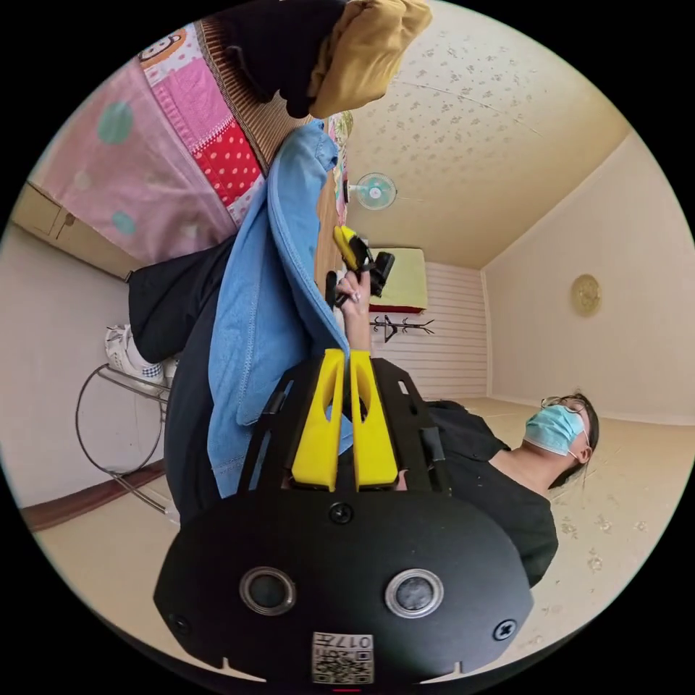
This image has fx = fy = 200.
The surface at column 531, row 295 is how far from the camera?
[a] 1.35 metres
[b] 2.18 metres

b

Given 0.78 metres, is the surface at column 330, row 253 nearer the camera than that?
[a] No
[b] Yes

a

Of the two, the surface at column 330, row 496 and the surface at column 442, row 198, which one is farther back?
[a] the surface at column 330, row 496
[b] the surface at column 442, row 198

b

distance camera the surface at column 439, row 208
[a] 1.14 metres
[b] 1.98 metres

b

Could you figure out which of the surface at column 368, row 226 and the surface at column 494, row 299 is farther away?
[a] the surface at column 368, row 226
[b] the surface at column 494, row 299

b

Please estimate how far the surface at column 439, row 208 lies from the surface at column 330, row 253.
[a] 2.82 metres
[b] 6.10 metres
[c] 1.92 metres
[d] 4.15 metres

c

